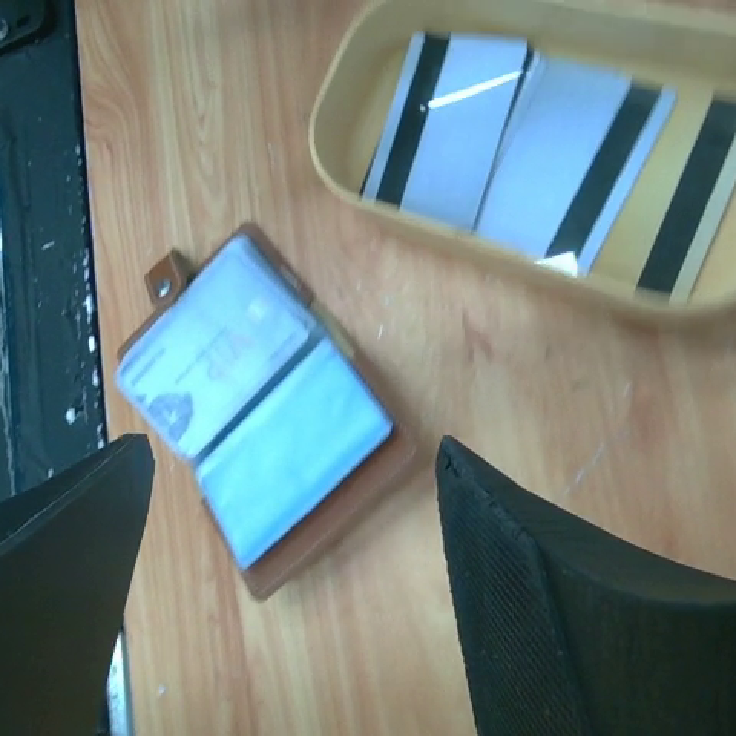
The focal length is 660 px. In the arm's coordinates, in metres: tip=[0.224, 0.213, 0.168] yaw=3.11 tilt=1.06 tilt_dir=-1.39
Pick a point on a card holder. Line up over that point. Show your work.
Card holder: pixel (388, 463)
Going straight down, the gripper lands at: (409, 458)
Error right in the image ~ -0.009 m
Error up in the image ~ -0.002 m
Image right, in the arm's axes = (cos(yaw), sin(yaw)) = (cos(3.11), sin(3.11)) = (-1.000, 0.032)
Image up, in the arm's axes = (-sin(yaw), cos(yaw)) = (-0.032, -1.000)
Move = error right * image right + error up * image up = -0.009 * (-1.000, 0.032) + (-0.002) * (-0.032, -1.000) = (0.009, 0.002) m
Goal = tip + move = (0.224, 0.213) + (0.009, 0.002) = (0.233, 0.215) m
Length of the move = sqrt(0.009**2 + 0.002**2) = 0.009 m
Lined up before the move (within 0.02 m)? 0.009 < 0.02, so yes
